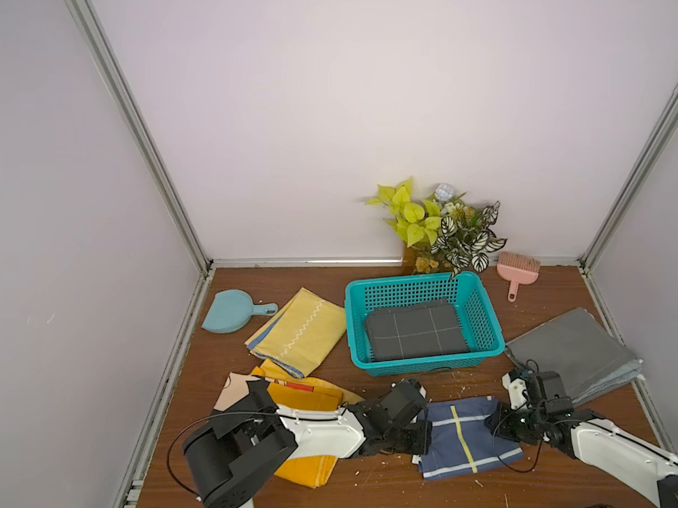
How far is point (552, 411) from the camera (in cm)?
70.6
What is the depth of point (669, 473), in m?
0.468
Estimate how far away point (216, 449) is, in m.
0.480
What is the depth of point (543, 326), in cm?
105.4
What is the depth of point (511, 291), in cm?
115.3
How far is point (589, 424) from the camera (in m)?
0.601
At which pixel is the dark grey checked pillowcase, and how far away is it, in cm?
(430, 327), 106.7 cm
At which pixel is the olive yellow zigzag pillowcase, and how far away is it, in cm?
(296, 337), 105.0 cm
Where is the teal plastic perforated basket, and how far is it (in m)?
(444, 320), 1.075 m
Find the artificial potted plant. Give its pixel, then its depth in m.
(432, 245), 0.932 m
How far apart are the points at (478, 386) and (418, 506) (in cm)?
30.8
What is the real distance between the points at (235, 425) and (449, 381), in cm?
61.0
